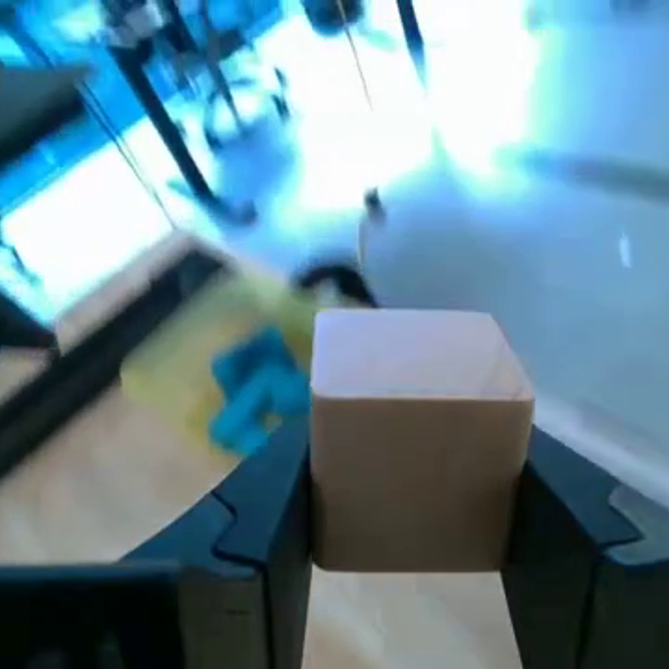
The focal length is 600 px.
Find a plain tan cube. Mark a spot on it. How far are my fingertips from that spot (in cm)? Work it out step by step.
Where the fingertips would meet: pixel (396, 438), depth ~ 10.9 cm
Plain tan cube: pixel (420, 383), depth ~ 8.2 cm
Ahead = object depth - fingertip depth = 8.2 - 10.9 = -2.7 cm
Right of the fingertips ~ 0.1 cm
Down from the fingertips ~ -1.2 cm
Total distance = sqrt(ahead**2 + right**2 + down**2) = sqrt((-2.7)**2 + 0.1**2 + (-1.2)**2) = 3.0 cm
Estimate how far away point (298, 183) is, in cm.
255.2
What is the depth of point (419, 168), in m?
2.318
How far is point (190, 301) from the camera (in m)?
0.582
